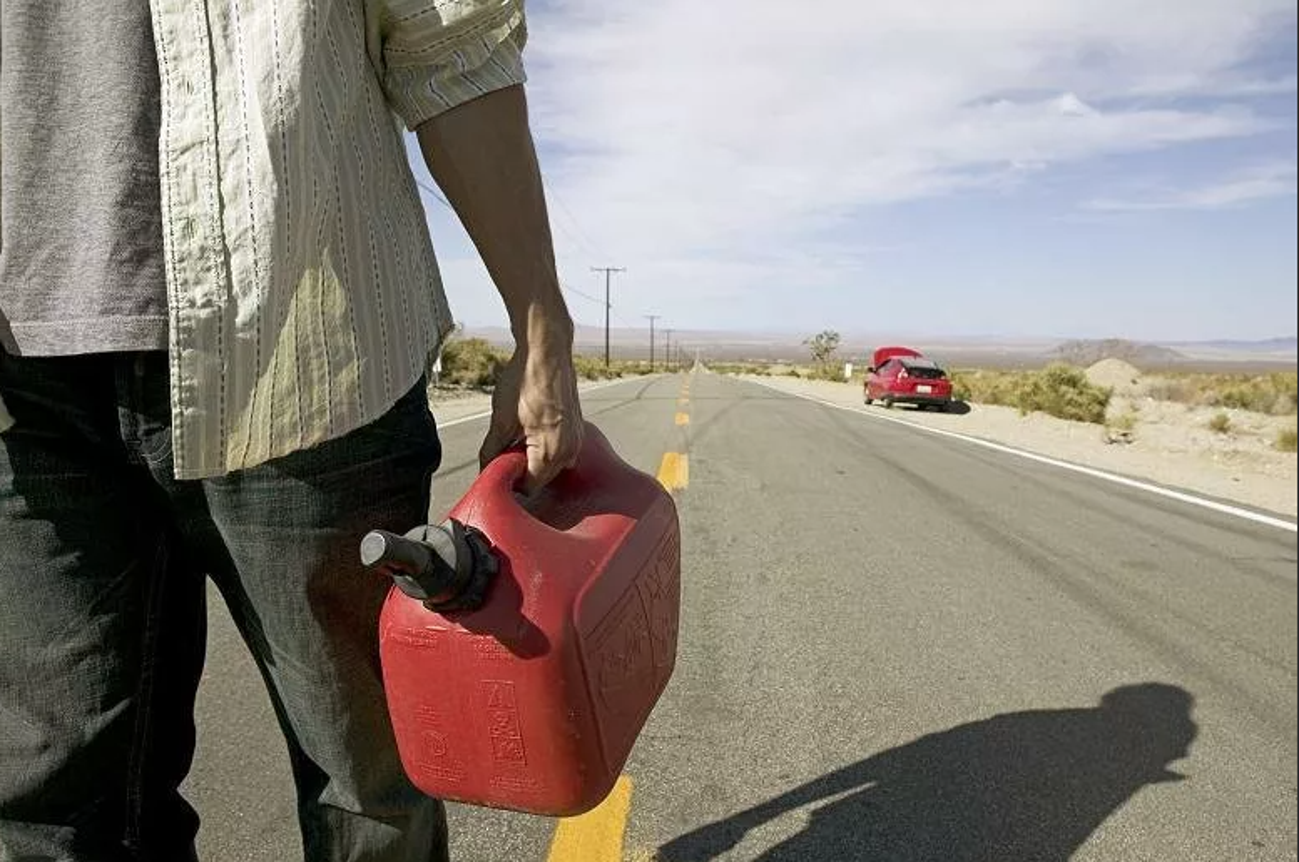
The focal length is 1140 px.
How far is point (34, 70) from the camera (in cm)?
85.8
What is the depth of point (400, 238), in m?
0.930
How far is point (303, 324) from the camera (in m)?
0.872
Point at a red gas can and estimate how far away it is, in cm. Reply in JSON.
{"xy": [540, 640], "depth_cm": 85.8}
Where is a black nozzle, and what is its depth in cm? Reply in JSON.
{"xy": [435, 563], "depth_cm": 83.7}
